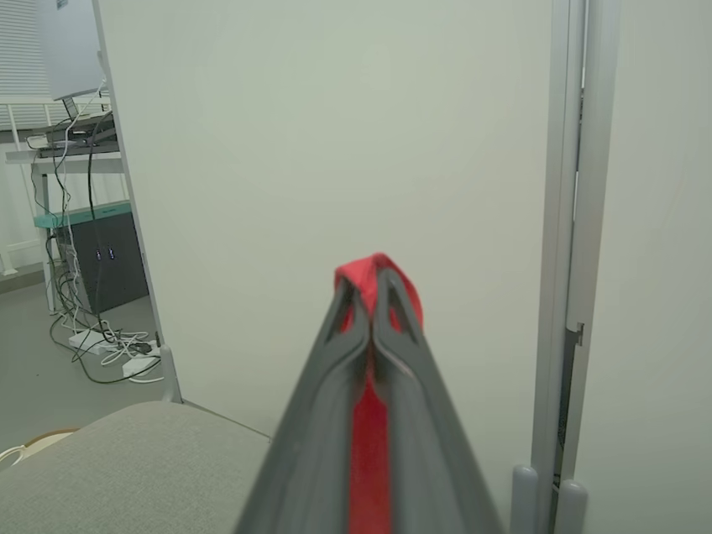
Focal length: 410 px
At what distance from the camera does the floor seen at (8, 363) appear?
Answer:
About 168.0 cm.
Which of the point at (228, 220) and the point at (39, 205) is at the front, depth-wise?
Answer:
The point at (228, 220), I think.
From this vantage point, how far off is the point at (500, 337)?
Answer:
About 60.5 cm from the camera.
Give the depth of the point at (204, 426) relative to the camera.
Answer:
Depth: 63.4 cm.
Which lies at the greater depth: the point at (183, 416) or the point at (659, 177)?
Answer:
The point at (183, 416).
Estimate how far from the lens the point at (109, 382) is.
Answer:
Close to 149.1 cm.
